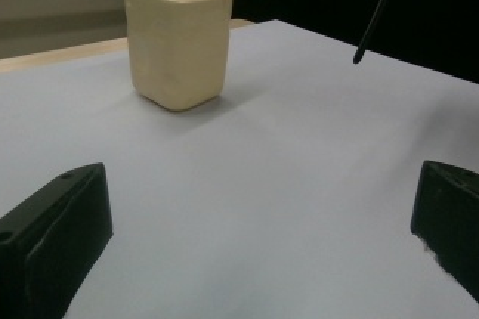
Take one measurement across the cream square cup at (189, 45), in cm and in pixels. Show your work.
Physical size ≈ 9.8 cm
Endpoints: (129, 45), (228, 45)
Size in the image = 228 - 129 = 99 px
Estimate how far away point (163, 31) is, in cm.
28.1
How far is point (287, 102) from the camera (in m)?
0.381
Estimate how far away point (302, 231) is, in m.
0.225
